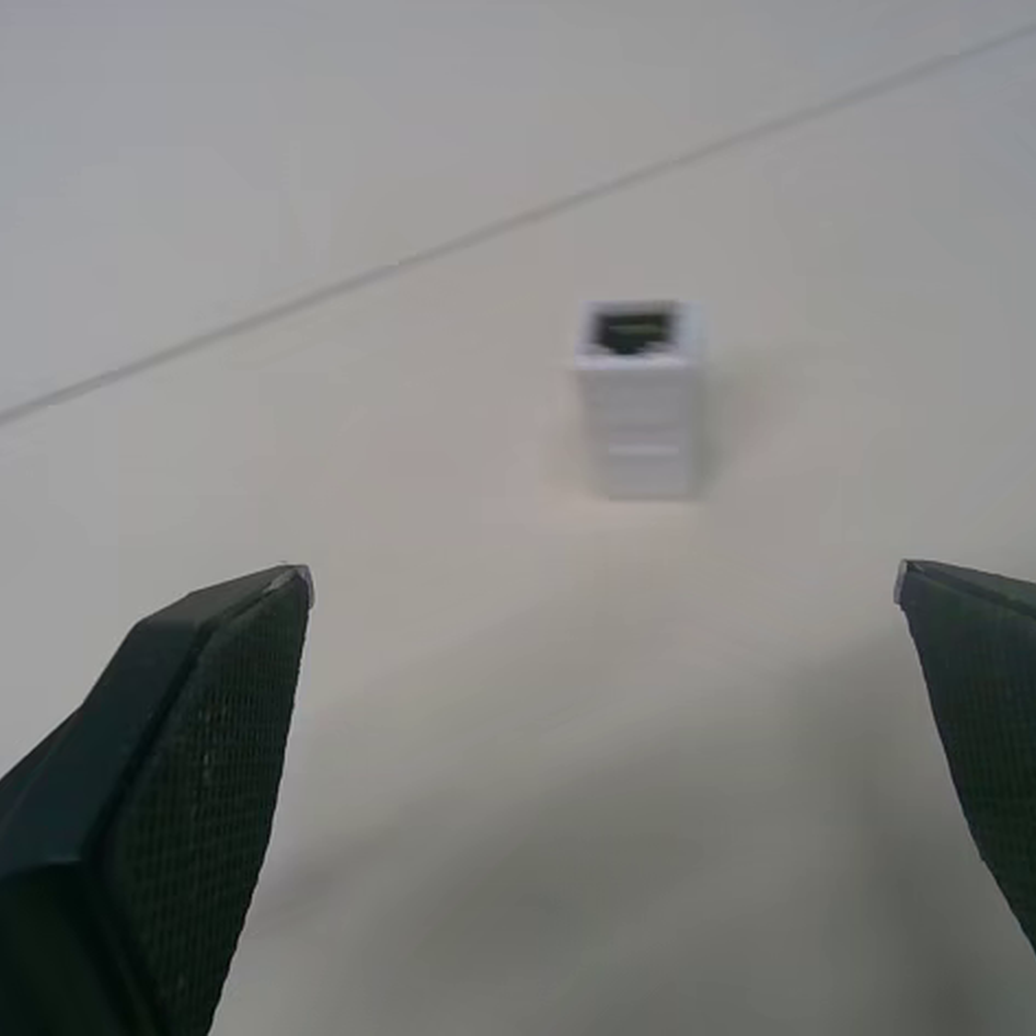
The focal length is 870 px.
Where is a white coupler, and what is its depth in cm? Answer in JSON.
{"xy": [642, 393], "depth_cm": 14.6}
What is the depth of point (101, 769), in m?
0.060
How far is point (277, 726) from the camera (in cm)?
8.9
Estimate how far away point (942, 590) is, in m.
0.093
